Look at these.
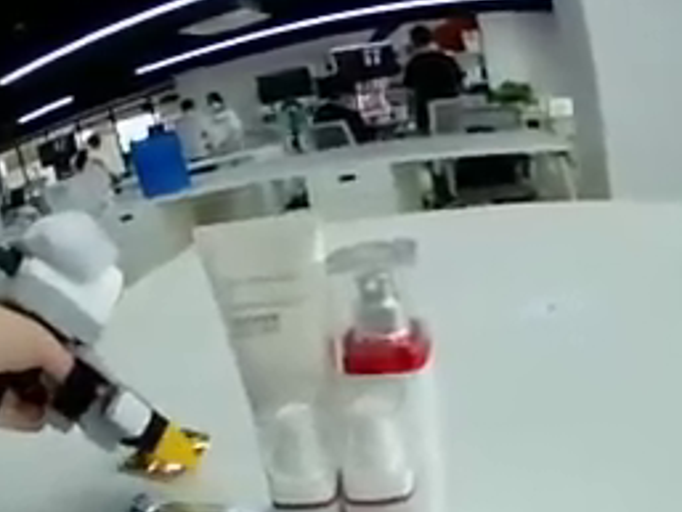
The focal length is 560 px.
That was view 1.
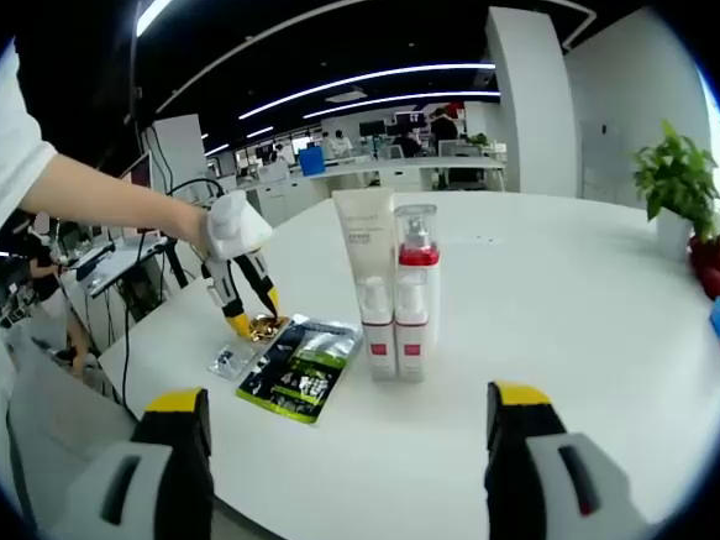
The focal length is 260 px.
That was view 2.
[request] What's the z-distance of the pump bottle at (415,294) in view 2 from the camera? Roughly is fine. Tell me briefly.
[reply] It's 21 cm away.
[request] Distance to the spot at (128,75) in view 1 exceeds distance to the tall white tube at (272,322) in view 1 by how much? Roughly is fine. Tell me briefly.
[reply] My estimate is 487 cm.
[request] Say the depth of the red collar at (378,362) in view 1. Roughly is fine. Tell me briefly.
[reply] It's about 23 cm away.
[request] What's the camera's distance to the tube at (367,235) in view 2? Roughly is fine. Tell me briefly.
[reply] Its depth is about 24 cm.
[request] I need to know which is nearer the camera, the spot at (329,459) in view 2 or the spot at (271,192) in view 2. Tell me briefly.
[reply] The spot at (329,459) in view 2 is in front.
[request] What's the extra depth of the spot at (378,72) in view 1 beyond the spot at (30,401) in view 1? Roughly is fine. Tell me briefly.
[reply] Roughly 442 cm farther from the camera.
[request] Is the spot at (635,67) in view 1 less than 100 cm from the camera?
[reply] No.
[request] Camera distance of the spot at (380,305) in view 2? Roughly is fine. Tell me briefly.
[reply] The depth is 21 cm.
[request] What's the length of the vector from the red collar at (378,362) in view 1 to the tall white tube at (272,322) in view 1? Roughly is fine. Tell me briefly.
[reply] Straight line: 5 cm.
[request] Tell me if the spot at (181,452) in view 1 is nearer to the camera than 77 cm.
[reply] Yes.
